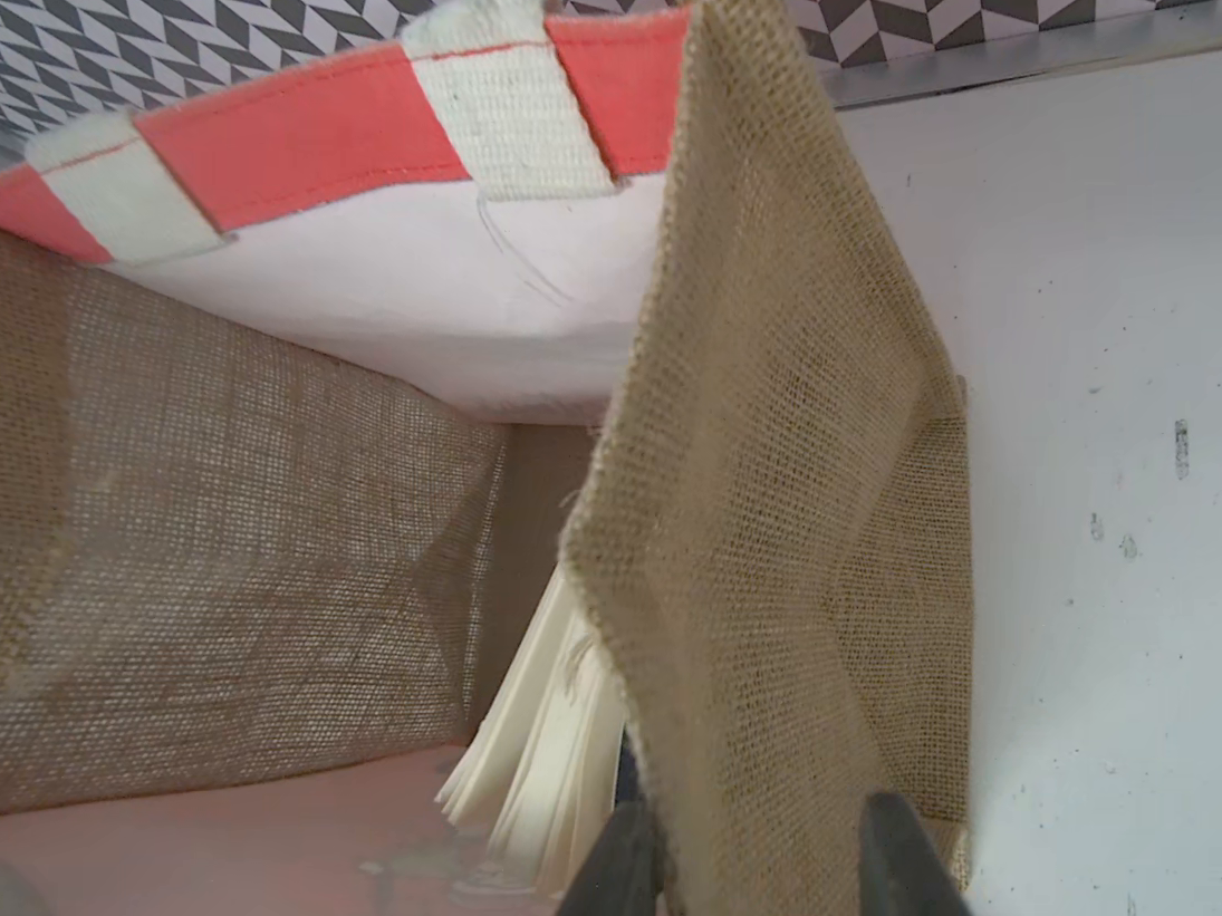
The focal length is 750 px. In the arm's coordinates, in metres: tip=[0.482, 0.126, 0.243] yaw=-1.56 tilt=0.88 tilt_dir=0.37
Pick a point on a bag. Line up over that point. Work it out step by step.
Bag: at (301, 305)
Going straight down, the gripper lands at: (691, 837)
Offset right in the picture: about -0.163 m
Offset up in the picture: about 0.127 m
Picture right, in the arm's axes = (cos(yaw), sin(yaw)) = (cos(-1.56), sin(-1.56)) = (0.011, -1.000)
Picture up, in the arm's axes = (-sin(yaw), cos(yaw)) = (1.000, 0.011)
Move = offset right * picture right + offset up * picture up = -0.163 * (0.011, -1.000) + 0.127 * (1.000, 0.011) = (0.125, 0.164) m
New position = tip + move = (0.482, 0.126) + (0.125, 0.164) = (0.607, 0.290) m
Distance to move = sqrt(0.125^2 + 0.164^2) = 0.206 m
Lined up before the move (within 0.02 m)? 0.206 >= 0.02, so no
